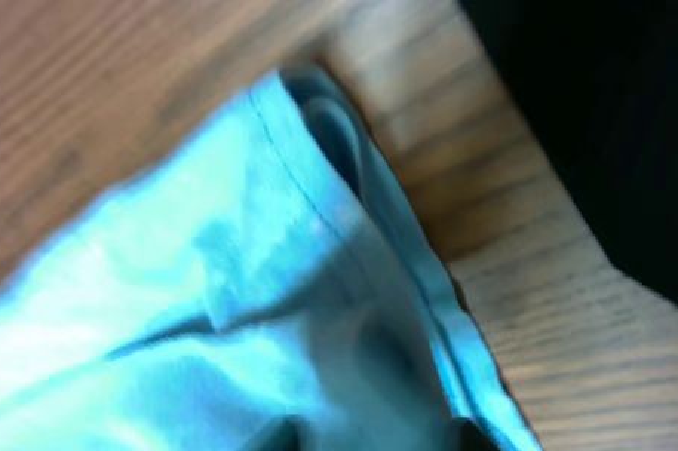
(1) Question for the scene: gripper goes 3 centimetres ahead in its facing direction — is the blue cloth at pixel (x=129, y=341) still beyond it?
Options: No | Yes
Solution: Yes
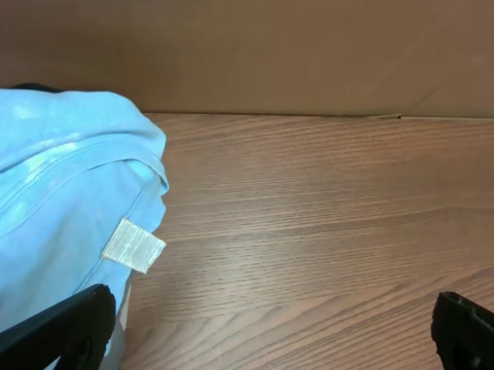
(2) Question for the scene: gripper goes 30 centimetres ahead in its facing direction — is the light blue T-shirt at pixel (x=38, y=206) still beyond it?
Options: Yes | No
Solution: No
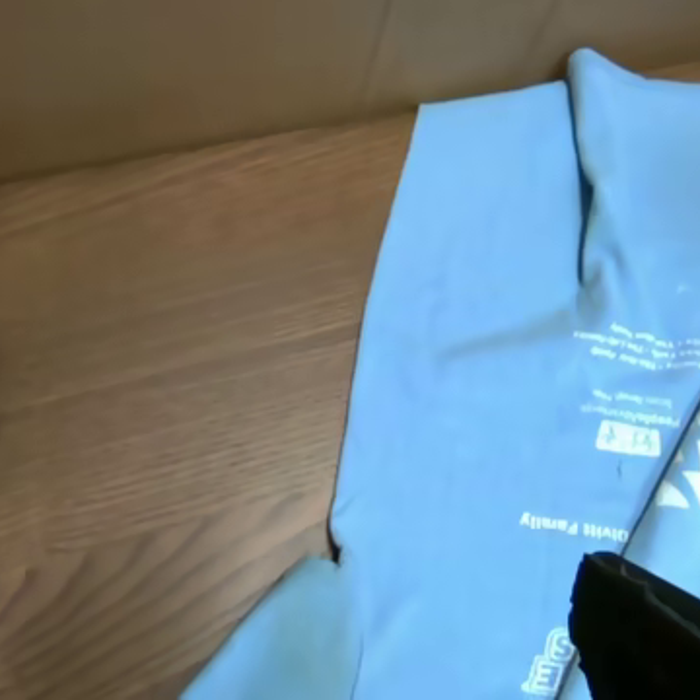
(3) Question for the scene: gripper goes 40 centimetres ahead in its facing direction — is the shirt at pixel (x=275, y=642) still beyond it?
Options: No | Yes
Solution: No
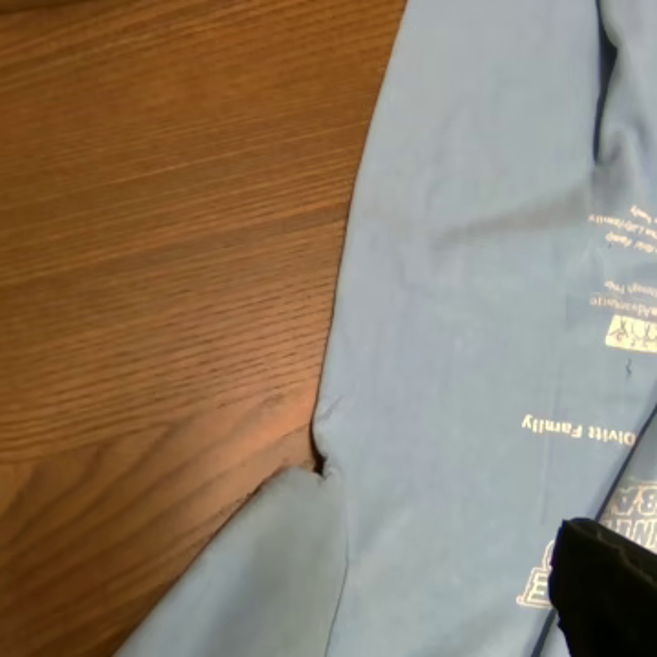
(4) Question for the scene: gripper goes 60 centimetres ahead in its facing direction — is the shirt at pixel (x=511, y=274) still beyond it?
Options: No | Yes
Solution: No
